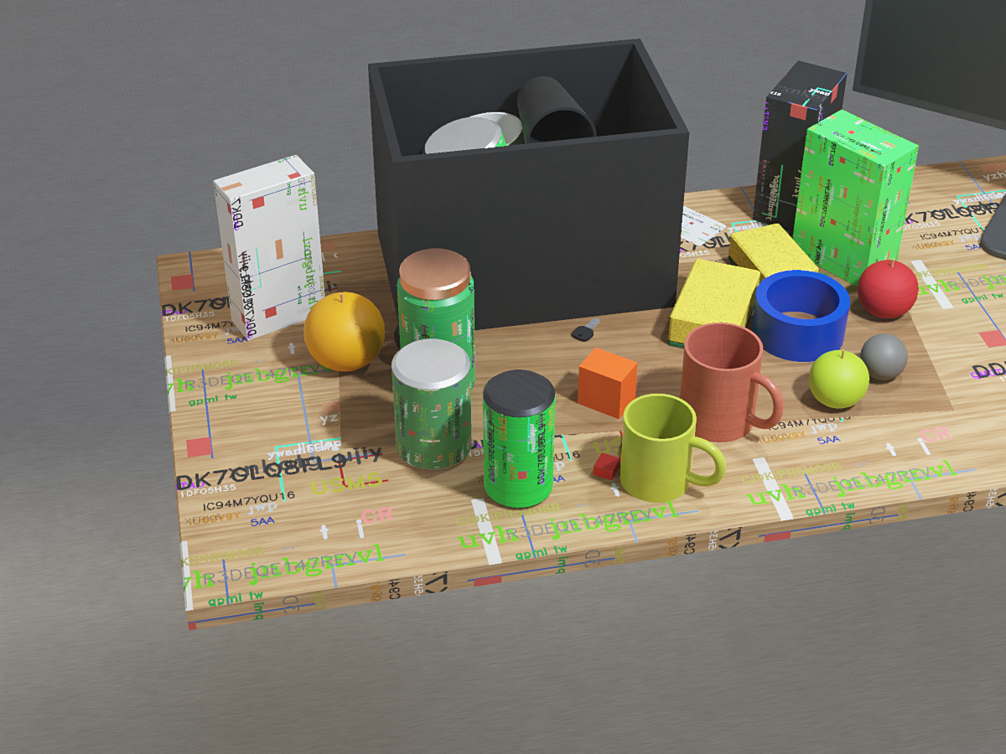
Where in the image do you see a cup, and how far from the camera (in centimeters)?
(546, 101), 173.2 centimeters

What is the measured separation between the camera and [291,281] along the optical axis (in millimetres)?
1759

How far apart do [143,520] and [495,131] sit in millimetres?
1271

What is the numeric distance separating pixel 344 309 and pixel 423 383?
18.3 cm

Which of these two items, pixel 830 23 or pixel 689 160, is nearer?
pixel 689 160

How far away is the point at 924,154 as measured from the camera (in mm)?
3593

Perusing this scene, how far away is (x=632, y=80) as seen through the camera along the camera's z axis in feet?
6.056

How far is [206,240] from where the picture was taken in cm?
334.9

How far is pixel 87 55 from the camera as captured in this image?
3932mm

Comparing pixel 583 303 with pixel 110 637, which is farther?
pixel 110 637

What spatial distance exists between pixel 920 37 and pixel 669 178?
1.251 feet

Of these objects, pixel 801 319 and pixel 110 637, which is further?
pixel 110 637

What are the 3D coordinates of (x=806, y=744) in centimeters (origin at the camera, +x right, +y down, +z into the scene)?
(43.3, 52.4, 238.2)

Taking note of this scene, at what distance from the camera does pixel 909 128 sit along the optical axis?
12.057 ft

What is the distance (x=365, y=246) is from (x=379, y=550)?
0.486m

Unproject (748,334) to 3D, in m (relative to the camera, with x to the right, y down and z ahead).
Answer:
(0.240, -0.042, 1.638)

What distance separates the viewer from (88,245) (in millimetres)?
3334

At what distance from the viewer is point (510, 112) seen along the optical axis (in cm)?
184.7
